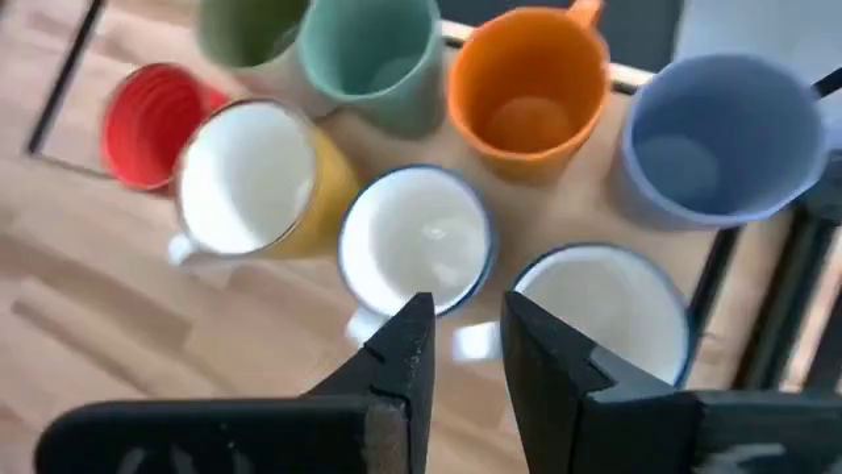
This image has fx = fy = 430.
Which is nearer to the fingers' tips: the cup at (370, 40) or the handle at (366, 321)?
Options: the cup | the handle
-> the handle
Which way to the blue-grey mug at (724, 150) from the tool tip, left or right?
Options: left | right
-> right
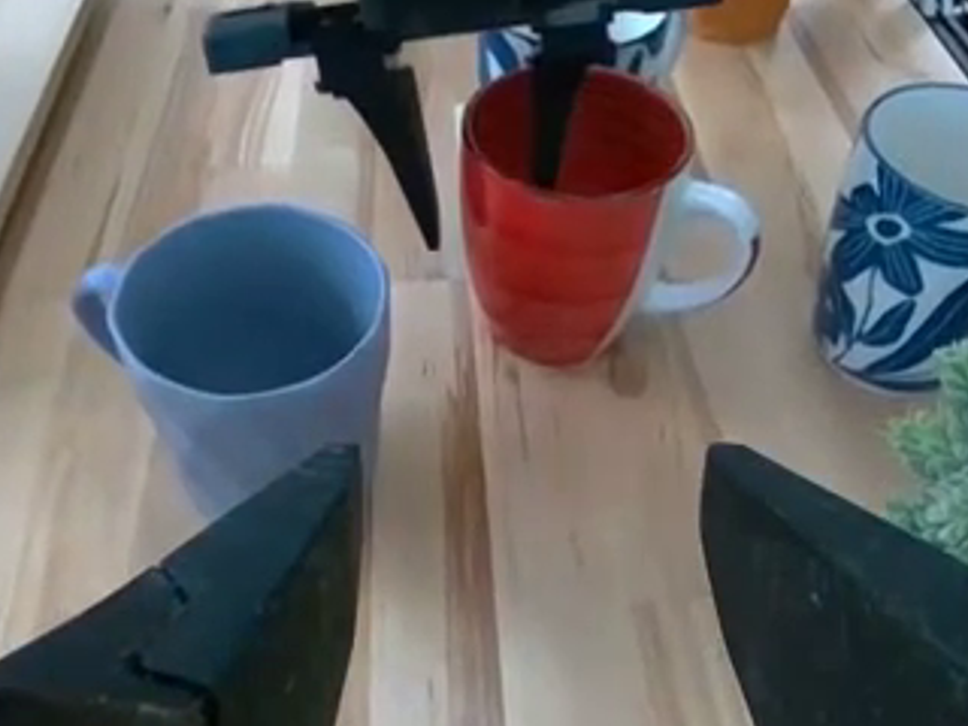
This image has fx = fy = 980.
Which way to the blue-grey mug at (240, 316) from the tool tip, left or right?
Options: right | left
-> left
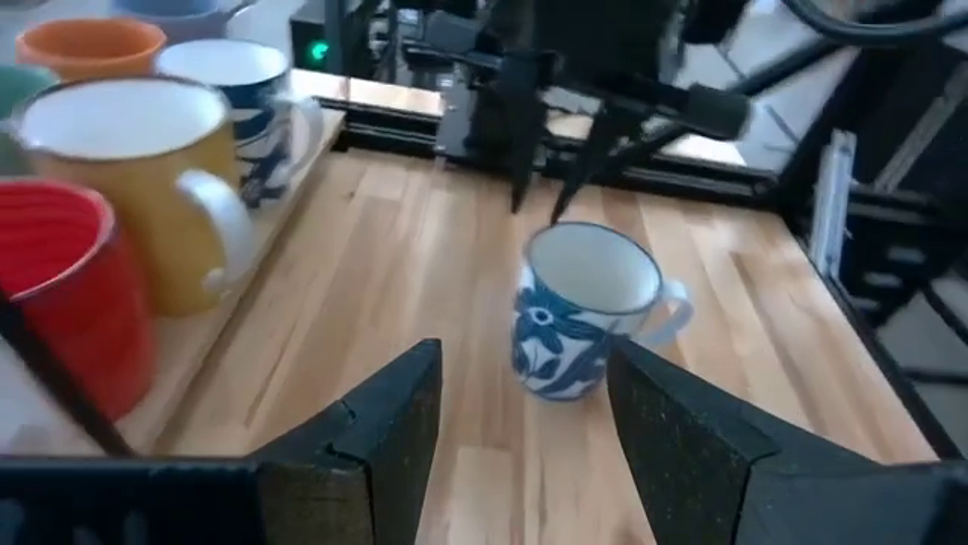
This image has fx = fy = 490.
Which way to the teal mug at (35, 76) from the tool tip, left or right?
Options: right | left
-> left
